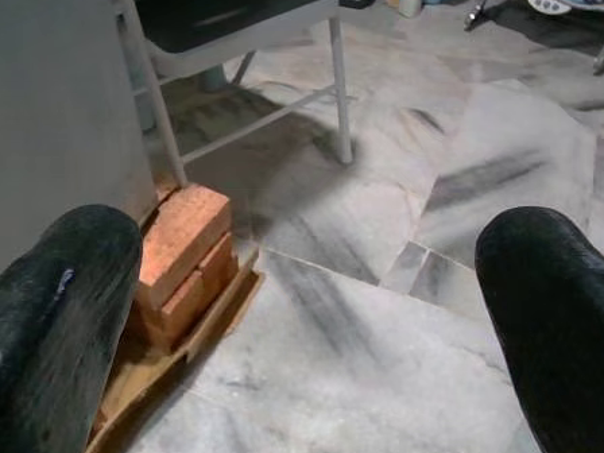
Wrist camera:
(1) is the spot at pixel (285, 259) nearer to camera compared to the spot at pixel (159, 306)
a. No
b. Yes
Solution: a
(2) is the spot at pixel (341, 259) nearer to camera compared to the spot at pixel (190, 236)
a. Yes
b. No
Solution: b
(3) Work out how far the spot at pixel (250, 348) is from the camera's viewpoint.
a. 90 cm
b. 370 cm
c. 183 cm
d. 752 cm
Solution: a
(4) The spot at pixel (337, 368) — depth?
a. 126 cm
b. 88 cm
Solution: b
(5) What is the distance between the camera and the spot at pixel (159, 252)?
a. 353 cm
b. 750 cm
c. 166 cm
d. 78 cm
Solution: d
